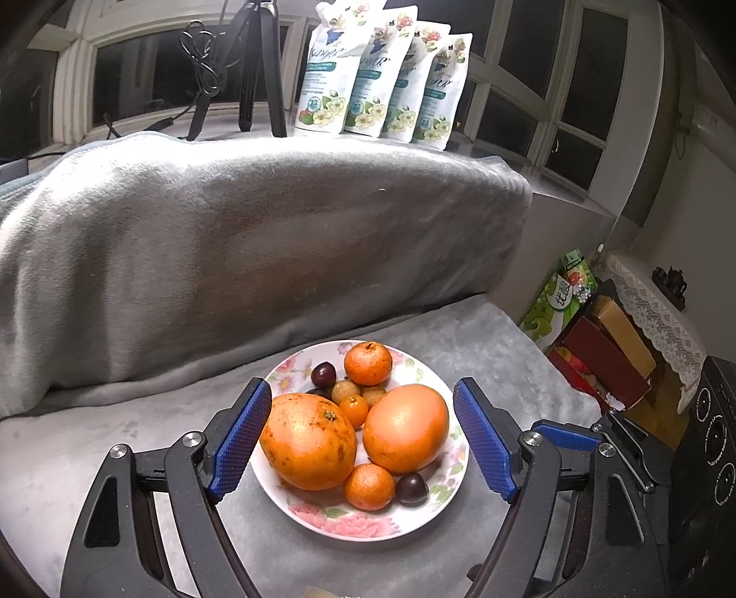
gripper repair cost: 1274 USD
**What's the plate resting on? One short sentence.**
It's resting on a soft grey blanket or cover.

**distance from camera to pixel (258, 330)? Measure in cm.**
Approx. 25.5 centimetres.

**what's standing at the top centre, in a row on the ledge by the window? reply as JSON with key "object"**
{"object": "white pouches with floral print"}

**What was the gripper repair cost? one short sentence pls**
The gripper repair cost was 1274 USD.

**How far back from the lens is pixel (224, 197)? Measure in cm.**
Approx. 15.6 centimetres.

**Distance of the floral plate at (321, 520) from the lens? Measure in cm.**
Approx. 14.8 centimetres.

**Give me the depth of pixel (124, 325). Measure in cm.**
Approx. 16.7 centimetres.

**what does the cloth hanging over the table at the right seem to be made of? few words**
white lace fabric

